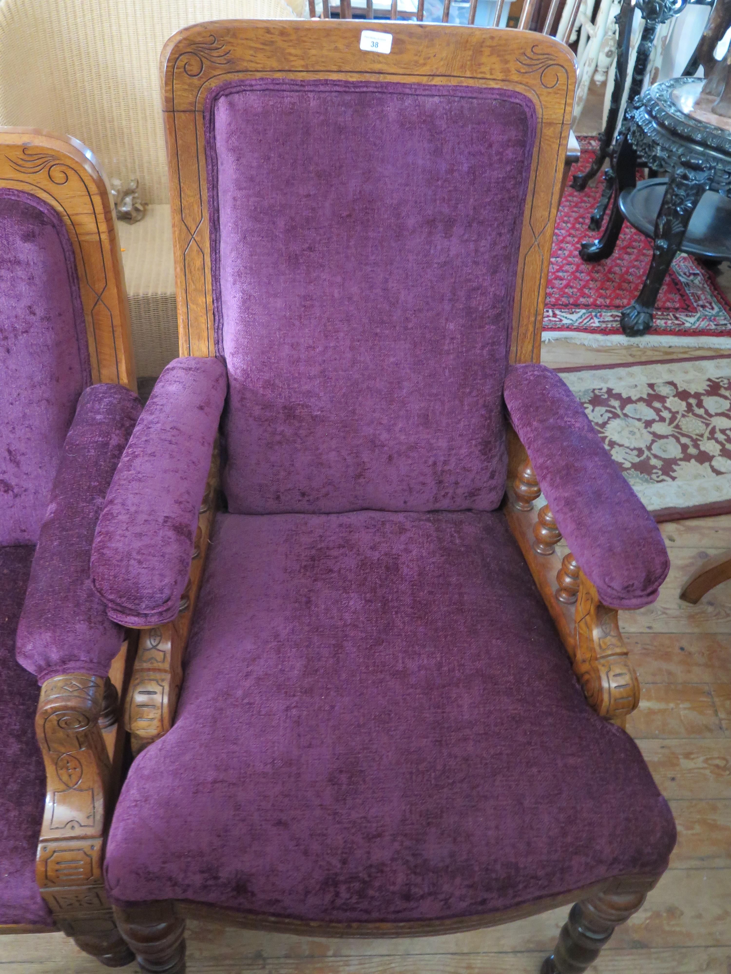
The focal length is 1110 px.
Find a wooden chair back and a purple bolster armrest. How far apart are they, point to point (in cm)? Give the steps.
Wooden chair back: at (348, 61), depth ~ 136.9 cm
Purple bolster armrest: at (68, 545), depth ~ 124.0 cm
Difference across the image ~ 66.5 cm
Depth difference = 136.9 - 124.0 = 12.9 cm
Straight-line distance = sqrt(difference across the image**2 + depth difference**2) = sqrt(66.5**2 + 12.9**2) = 67.7 cm
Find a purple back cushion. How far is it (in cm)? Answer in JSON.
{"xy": [364, 289], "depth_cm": 141.9}
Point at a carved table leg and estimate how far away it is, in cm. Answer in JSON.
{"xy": [663, 248], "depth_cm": 261.1}
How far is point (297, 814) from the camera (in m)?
1.16
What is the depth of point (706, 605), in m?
2.01
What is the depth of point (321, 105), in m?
1.35
